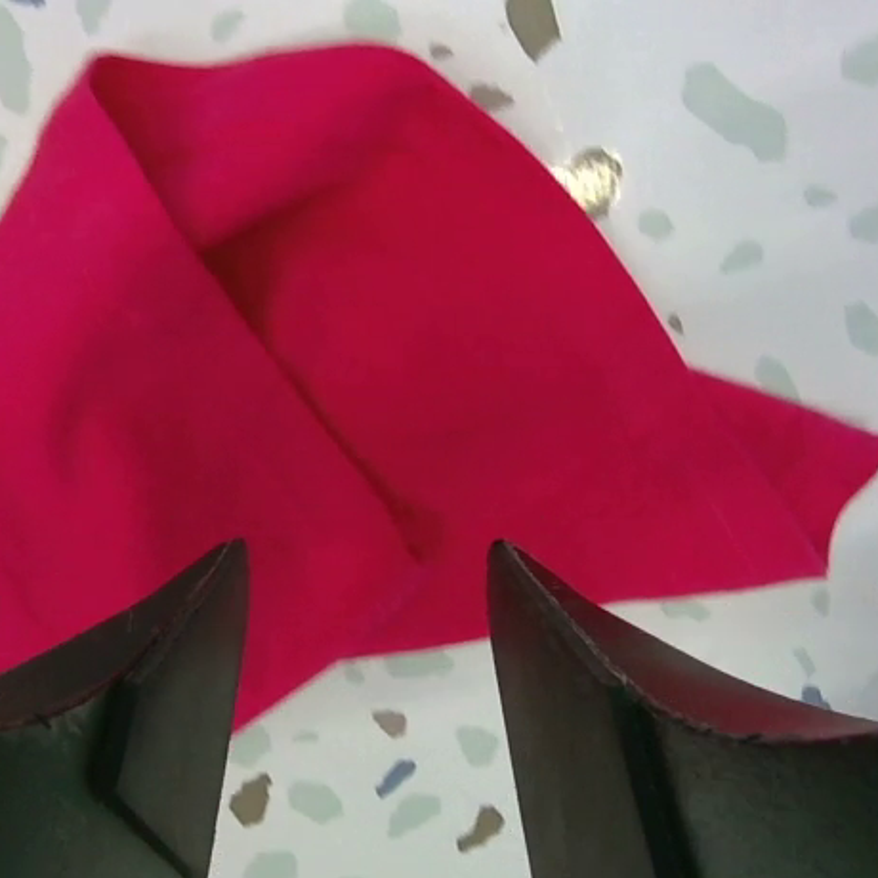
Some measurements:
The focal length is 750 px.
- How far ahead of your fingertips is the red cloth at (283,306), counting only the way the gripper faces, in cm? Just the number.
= 7.0
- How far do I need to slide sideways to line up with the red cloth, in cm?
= 2.1 to the left
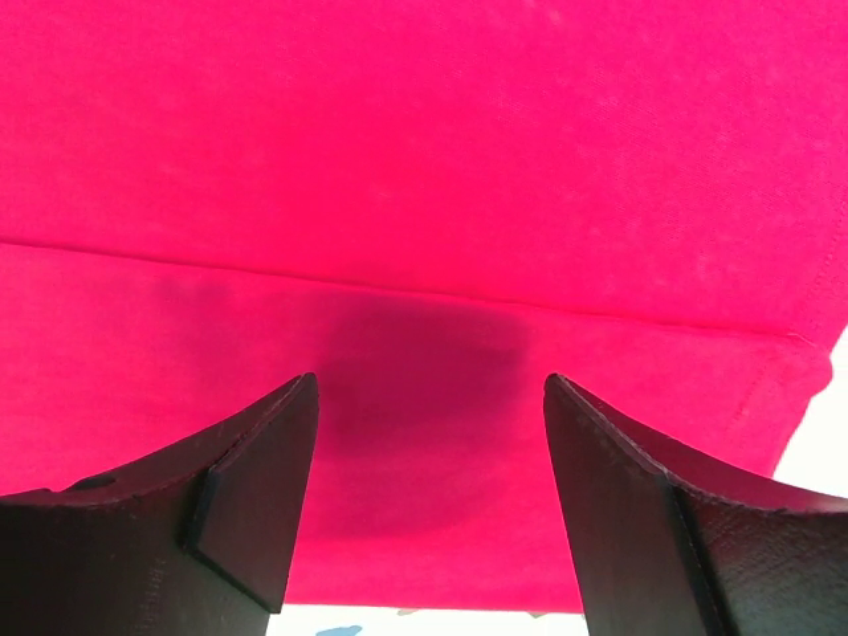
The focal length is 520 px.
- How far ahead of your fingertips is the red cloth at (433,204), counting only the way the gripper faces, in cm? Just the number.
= 3.7
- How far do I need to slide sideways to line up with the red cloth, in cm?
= 0.1 to the right
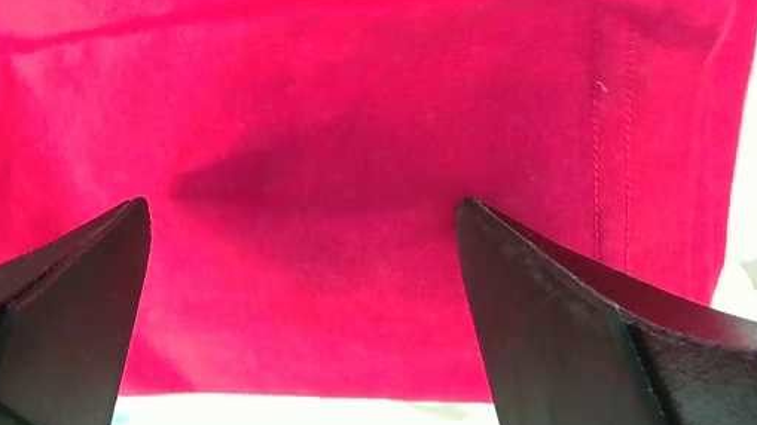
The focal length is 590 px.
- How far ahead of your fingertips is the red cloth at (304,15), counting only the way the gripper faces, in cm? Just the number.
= 2.8
